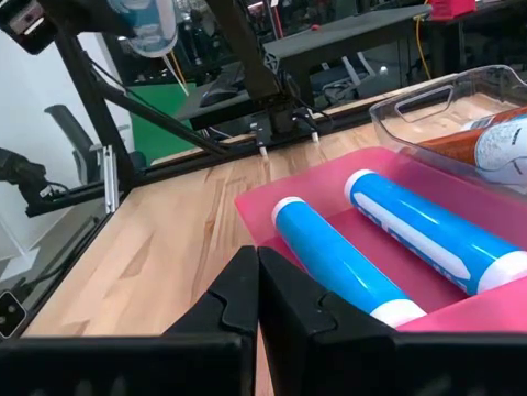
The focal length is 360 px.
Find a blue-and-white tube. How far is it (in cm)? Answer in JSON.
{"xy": [475, 259], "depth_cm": 23.7}
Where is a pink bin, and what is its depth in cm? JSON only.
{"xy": [526, 306], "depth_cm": 18.9}
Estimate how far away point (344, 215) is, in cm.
42.3
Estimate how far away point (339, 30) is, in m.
1.064
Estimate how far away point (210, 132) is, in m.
1.062
